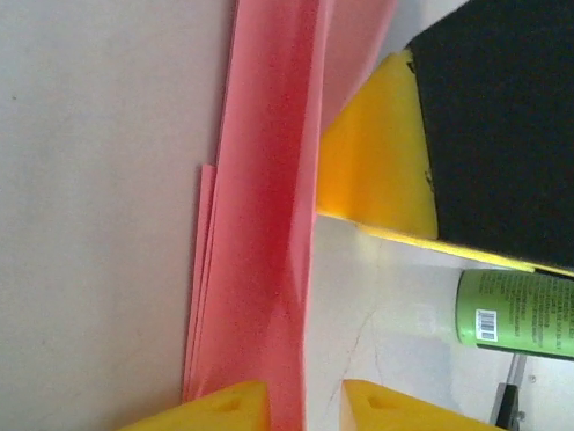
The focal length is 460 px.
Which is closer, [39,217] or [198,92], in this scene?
[39,217]

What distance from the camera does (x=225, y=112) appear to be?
0.100 m

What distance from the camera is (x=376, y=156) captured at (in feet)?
0.296

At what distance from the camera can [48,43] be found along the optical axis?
0.226 ft

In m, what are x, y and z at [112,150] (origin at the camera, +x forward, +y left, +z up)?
(0.078, 0.029, 0.011)

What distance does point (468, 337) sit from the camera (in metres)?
0.270

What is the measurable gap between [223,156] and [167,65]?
0.021 meters

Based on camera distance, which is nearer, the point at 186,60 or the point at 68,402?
the point at 68,402

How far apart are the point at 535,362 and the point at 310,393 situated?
656 mm

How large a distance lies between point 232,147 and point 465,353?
0.848 feet

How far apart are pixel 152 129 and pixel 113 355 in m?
0.041

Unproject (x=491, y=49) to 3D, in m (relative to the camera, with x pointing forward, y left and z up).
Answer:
(0.078, -0.035, 0.029)

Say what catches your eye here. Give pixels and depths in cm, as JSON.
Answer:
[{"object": "can", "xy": [556, 318], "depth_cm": 24.1}, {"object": "long narrow pink paper plane", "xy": [266, 188], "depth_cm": 10.8}]

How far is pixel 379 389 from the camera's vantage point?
0.083 metres

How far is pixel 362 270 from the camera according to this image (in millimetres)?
161

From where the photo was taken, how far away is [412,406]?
0.247ft

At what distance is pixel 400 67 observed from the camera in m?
0.086
